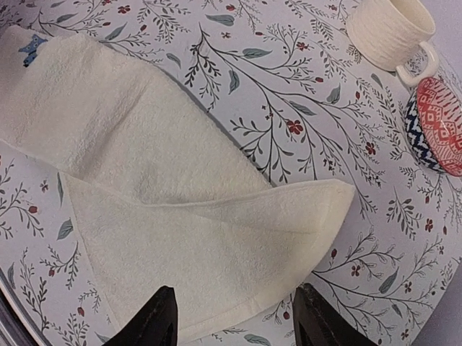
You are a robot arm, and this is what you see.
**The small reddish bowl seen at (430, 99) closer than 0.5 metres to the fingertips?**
Yes.

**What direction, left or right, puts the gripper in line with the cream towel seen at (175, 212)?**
Left.

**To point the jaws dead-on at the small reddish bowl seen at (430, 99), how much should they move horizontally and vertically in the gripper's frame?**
Right: 248 millimetres / up: 71 millimetres.

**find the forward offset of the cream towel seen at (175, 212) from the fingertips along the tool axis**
101 millimetres.

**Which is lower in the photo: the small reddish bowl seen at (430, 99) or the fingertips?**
The fingertips.

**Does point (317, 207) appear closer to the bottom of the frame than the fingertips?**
No.

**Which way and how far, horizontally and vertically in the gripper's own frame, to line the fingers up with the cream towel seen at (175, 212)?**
Left: 47 millimetres / down: 26 millimetres.

